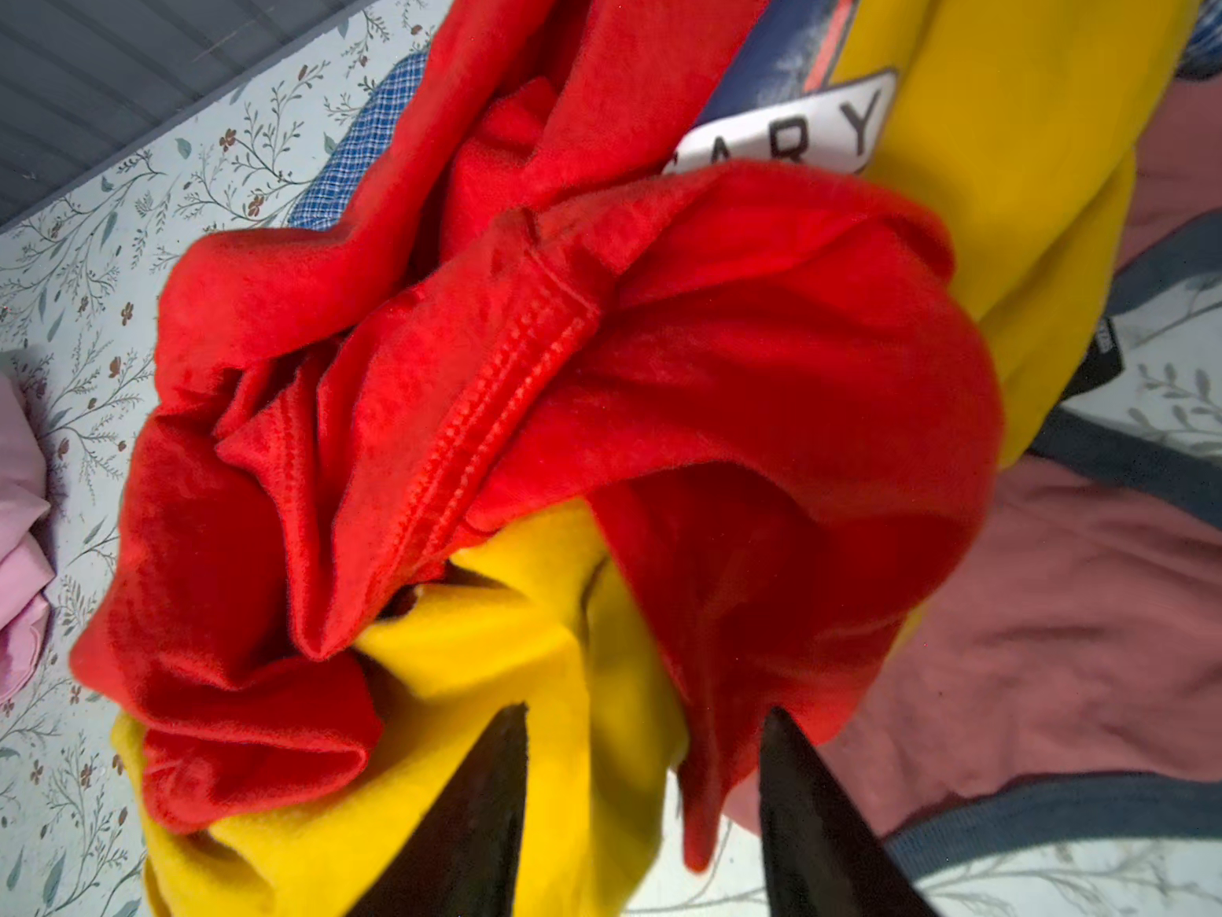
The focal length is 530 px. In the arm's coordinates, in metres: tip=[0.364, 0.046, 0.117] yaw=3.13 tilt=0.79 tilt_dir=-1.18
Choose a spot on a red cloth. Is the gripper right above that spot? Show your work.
Red cloth: pixel (651, 341)
Going straight down, the gripper lands at: (636, 735)
Gap right in the image ≈ 0.004 m
Gap up in the image ≈ 0.070 m
Image right, in the arm's axes = (cos(yaw), sin(yaw)) = (cos(3.13), sin(3.13)) = (-1.000, 0.012)
Image up, in the arm's axes = (-sin(yaw), cos(yaw)) = (-0.012, -1.000)
Move = gap right × image right + gap up × image up = 0.004 × (-1.000, 0.012) + 0.070 × (-0.012, -1.000) = (-0.005, -0.070) m
New position = tip + move = (0.364, 0.046) + (-0.005, -0.070) = (0.359, -0.024) m
Length of the move = √((-0.005)² + (-0.070)²) = 0.070 m
Lined up (within 0.02 m)? 0.070 ≥ 0.02, so no
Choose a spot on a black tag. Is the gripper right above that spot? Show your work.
Black tag: pixel (1103, 357)
Going straight down, the gripper lands at: (636, 735)
Gap right in the image ≈ 0.115 m
Gap up in the image ≈ 0.084 m
Image right, in the arm's axes = (cos(yaw), sin(yaw)) = (cos(3.13), sin(3.13)) = (-1.000, 0.012)
Image up, in the arm's axes = (-sin(yaw), cos(yaw)) = (-0.012, -1.000)
Move = gap right × image right + gap up × image up = 0.115 × (-1.000, 0.012) + 0.084 × (-0.012, -1.000) = (-0.116, -0.083) m
New position = tip + move = (0.364, 0.046) + (-0.116, -0.083) = (0.248, -0.037) m
Length of the move = √((-0.116)² + (-0.083)²) = 0.143 m
Lined up (within 0.02 m)? 0.143 ≥ 0.02, so no
